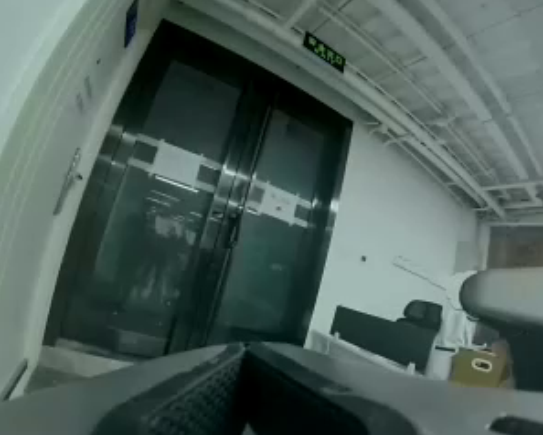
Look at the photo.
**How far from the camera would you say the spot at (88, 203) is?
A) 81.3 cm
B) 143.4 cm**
B)

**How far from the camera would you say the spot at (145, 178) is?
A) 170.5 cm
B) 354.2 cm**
A)

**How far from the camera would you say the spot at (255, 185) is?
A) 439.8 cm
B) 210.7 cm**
B)

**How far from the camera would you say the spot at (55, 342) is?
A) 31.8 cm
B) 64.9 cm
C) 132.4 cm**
C)

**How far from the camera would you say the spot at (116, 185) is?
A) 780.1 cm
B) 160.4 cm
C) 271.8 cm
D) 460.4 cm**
B)

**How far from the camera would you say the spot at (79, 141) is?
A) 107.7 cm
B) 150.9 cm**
A)

